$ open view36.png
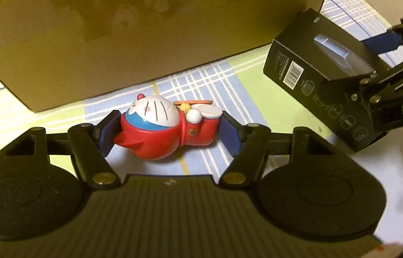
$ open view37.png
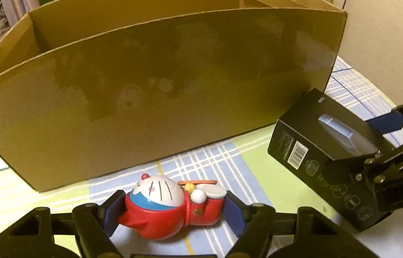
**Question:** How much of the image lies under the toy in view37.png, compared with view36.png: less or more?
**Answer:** less

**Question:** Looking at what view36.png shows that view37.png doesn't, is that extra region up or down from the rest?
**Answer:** down

